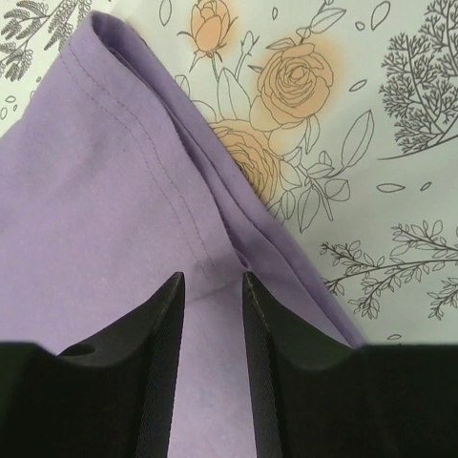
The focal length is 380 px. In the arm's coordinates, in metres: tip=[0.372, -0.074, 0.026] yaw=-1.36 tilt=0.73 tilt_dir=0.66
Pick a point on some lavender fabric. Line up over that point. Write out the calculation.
Lavender fabric: pixel (111, 191)
Where the gripper would land: (222, 272)
Offset right in the image ≈ -0.053 m
Offset up in the image ≈ 0.033 m
Image right, in the arm's axes = (cos(yaw), sin(yaw)) = (cos(-1.36), sin(-1.36)) = (0.209, -0.978)
Image up, in the arm's axes = (-sin(yaw), cos(yaw)) = (0.978, 0.209)
Move = offset right * image right + offset up * image up = -0.053 * (0.209, -0.978) + 0.033 * (0.978, 0.209) = (0.021, 0.059) m
Goal = tip + move = (0.372, -0.074) + (0.021, 0.059) = (0.393, -0.015) m
Distance to move = sqrt(0.021^2 + 0.059^2) = 0.063 m
Lined up before moving (within 0.02 m)? 0.063 >= 0.02, so no
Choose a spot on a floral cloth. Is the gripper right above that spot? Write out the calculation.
Floral cloth: pixel (366, 119)
Where the gripper would land: (222, 272)
Offset right in the image ≈ 0.053 m
Offset up in the image ≈ 0.061 m
Image right, in the arm's axes = (cos(yaw), sin(yaw)) = (cos(-1.36), sin(-1.36)) = (0.209, -0.978)
Image up, in the arm's axes = (-sin(yaw), cos(yaw)) = (0.978, 0.209)
Move = offset right * image right + offset up * image up = 0.053 * (0.209, -0.978) + 0.061 * (0.978, 0.209) = (0.071, -0.039) m
Goal = tip + move = (0.372, -0.074) + (0.071, -0.039) = (0.443, -0.113) m
Distance to move = sqrt(0.071^2 + (-0.039)^2) = 0.081 m
Lined up (within 0.02 m)? 0.081 >= 0.02, so no
